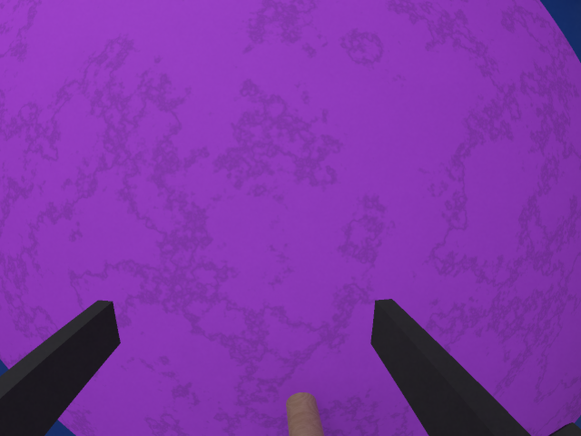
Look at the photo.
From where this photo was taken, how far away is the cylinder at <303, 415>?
7.9 in
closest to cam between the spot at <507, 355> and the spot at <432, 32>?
The spot at <432, 32>
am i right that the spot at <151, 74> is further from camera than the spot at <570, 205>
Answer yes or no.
No
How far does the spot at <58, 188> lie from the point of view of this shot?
7.8 in
